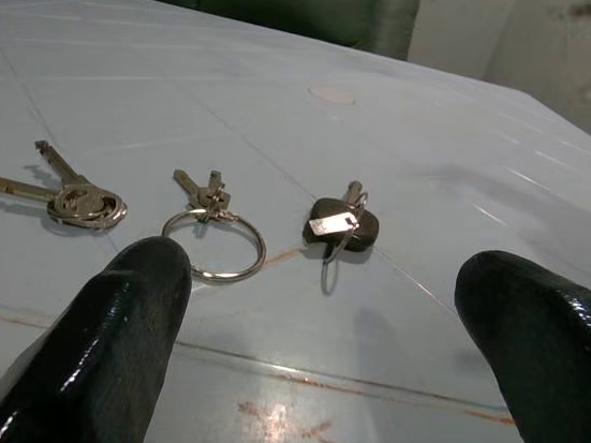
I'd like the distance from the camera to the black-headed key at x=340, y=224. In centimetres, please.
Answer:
Relative to the camera, the black-headed key at x=340, y=224 sits at a depth of 20.1 cm.
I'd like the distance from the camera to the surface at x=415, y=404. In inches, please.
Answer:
The surface at x=415, y=404 is at a depth of 5.4 in.
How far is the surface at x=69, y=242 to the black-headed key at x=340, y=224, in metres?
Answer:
From the surface at x=69, y=242 to the black-headed key at x=340, y=224 it is 0.113 m.
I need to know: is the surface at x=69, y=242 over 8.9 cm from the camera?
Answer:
yes
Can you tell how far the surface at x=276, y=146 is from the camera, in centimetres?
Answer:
The camera sees the surface at x=276, y=146 at a depth of 29.4 cm.
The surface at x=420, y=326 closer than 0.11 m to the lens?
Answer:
no
